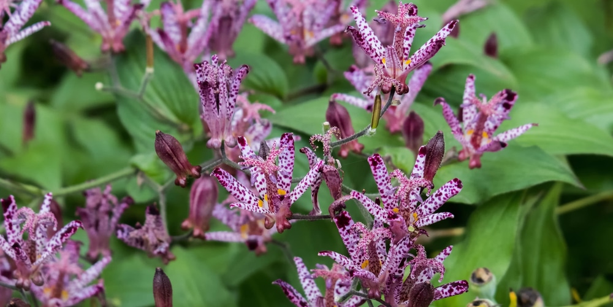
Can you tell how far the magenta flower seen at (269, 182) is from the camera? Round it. 27 cm
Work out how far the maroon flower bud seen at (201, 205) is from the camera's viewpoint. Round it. 31 cm
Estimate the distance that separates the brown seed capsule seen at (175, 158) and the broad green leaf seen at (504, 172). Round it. 12 cm
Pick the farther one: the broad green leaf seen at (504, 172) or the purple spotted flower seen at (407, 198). The broad green leaf
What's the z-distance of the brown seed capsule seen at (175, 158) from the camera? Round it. 29 cm
